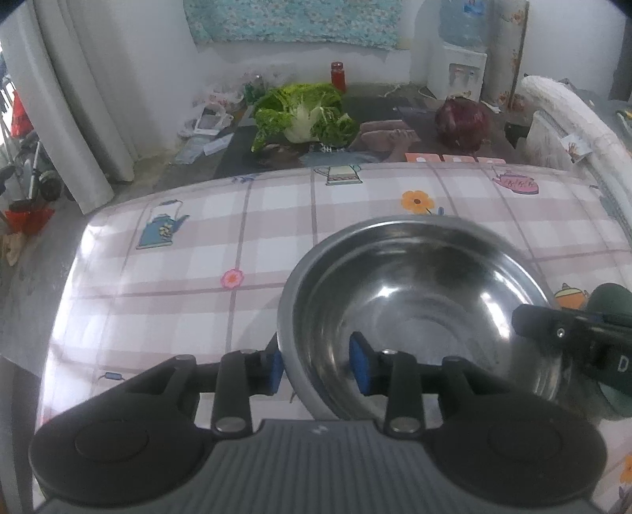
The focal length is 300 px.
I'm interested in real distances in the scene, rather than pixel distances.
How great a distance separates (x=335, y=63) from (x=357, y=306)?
5.666 feet

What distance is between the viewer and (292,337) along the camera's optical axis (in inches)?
5.05

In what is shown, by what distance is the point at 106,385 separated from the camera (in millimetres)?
205

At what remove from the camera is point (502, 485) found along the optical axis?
1.39 inches

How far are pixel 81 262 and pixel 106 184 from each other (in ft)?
3.953

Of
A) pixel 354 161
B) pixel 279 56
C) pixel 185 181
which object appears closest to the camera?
pixel 354 161

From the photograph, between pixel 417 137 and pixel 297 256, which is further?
pixel 417 137

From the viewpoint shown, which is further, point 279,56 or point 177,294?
point 279,56

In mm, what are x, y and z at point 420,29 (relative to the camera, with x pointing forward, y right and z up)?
(1228, 601, 1417)

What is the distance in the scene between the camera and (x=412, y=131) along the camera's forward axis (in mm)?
474

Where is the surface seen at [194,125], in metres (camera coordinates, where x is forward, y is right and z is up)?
(1.395, -0.693, 0.801)

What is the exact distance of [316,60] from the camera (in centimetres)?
146.6

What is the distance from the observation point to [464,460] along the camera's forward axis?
4.5 cm

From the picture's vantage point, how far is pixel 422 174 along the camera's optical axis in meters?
0.321

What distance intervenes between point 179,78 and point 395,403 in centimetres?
186.3

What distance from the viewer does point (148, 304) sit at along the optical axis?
25.1cm

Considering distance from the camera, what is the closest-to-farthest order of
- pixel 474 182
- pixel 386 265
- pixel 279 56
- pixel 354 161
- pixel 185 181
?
pixel 386 265
pixel 474 182
pixel 354 161
pixel 185 181
pixel 279 56

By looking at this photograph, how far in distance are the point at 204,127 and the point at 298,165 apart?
1.285 m

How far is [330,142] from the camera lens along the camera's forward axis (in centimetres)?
43.5

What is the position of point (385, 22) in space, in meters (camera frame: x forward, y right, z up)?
(1.228, 0.389, 1.428)

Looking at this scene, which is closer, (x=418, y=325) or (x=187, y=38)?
(x=418, y=325)

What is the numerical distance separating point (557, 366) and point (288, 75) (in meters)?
1.782

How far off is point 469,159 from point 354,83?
1545mm
